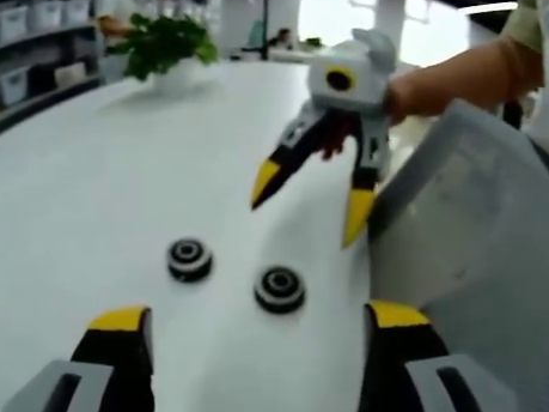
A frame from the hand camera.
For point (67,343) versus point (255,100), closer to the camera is point (67,343).
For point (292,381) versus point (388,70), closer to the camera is point (292,381).
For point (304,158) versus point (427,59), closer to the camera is point (304,158).
